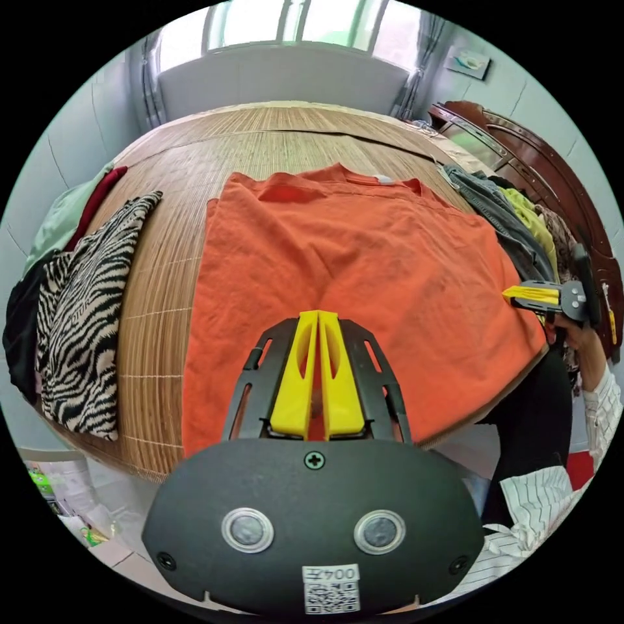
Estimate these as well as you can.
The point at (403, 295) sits 208mm from the camera.
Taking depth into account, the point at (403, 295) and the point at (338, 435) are 192mm apart.
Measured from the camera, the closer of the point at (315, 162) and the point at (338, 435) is the point at (338, 435).
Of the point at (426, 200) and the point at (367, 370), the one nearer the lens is the point at (367, 370).
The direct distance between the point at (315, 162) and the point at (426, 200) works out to 258mm.
